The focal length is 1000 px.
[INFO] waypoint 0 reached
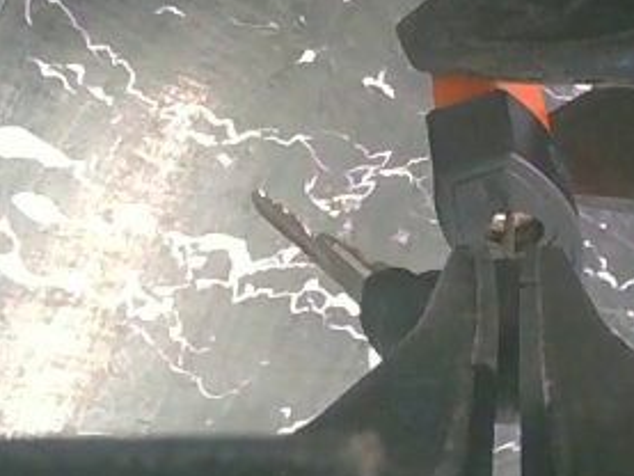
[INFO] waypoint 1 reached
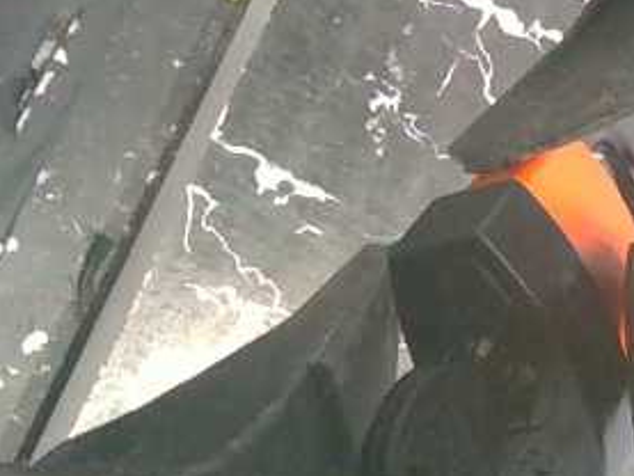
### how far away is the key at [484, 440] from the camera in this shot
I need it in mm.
~125 mm

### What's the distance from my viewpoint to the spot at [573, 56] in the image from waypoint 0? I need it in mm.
~159 mm

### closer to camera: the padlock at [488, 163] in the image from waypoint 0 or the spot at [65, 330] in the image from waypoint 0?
The padlock at [488, 163] in the image from waypoint 0

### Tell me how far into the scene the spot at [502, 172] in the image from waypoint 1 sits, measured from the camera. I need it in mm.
~147 mm

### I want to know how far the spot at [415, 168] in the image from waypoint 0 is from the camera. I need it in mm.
~390 mm

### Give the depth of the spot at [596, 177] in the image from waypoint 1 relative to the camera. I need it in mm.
~149 mm

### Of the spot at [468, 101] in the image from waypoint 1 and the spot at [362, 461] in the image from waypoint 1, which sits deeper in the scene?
The spot at [468, 101] in the image from waypoint 1

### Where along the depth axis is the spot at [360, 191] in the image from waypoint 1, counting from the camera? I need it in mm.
~342 mm

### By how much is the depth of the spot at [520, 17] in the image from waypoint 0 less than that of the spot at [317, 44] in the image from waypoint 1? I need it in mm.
159 mm

